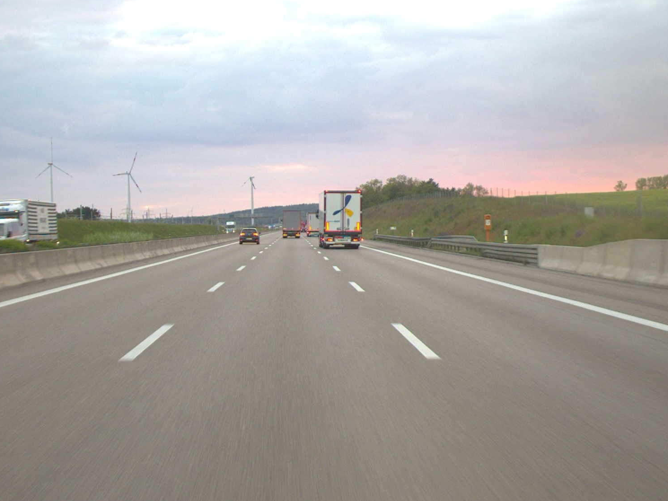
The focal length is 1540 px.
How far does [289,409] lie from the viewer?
40.8 ft

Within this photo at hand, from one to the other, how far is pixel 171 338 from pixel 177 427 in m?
8.77

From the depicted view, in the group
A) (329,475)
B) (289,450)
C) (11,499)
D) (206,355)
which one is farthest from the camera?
(206,355)

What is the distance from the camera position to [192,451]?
1004 centimetres

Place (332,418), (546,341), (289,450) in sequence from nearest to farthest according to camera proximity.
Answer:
1. (289,450)
2. (332,418)
3. (546,341)

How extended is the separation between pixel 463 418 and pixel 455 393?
178 centimetres

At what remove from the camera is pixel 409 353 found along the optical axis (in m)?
17.8

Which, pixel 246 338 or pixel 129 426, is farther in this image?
pixel 246 338

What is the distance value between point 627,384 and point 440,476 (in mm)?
5652

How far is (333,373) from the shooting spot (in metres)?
15.5

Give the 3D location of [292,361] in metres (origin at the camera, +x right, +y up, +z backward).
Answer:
(-0.44, -1.19, -16.68)

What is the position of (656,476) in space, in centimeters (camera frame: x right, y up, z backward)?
(194, -135, -931)

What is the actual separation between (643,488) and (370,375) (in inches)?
256

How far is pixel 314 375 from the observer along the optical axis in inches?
595

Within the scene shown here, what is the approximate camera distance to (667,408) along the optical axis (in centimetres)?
1263

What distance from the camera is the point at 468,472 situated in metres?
9.27

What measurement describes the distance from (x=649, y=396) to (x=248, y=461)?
5.14 m

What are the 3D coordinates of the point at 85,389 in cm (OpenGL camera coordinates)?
(-221, -123, -1364)

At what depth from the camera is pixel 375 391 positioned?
542 inches

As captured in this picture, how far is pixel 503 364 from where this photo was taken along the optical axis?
16.5m

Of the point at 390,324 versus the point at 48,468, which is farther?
the point at 390,324

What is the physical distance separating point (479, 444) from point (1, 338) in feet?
34.3

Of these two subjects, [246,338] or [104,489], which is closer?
[104,489]
